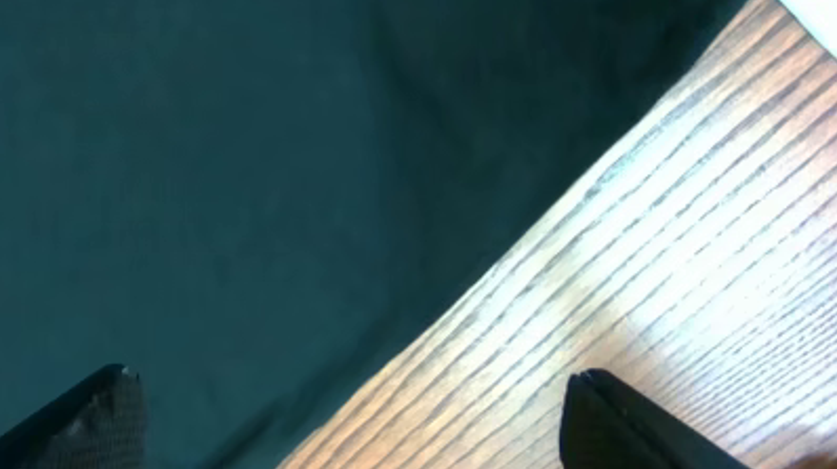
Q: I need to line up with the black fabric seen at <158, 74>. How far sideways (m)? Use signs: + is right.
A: -0.078
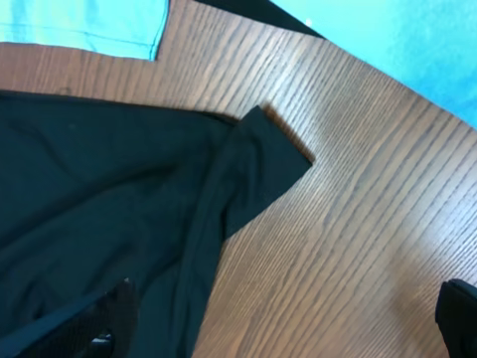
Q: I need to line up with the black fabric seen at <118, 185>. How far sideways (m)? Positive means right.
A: -0.180
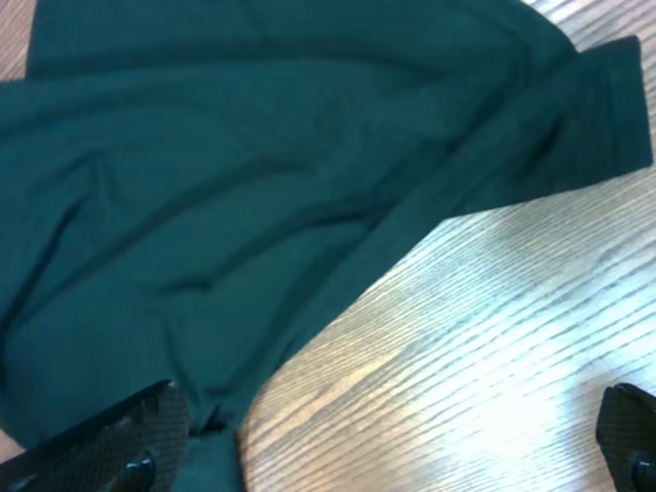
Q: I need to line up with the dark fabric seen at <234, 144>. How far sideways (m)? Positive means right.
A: -0.111
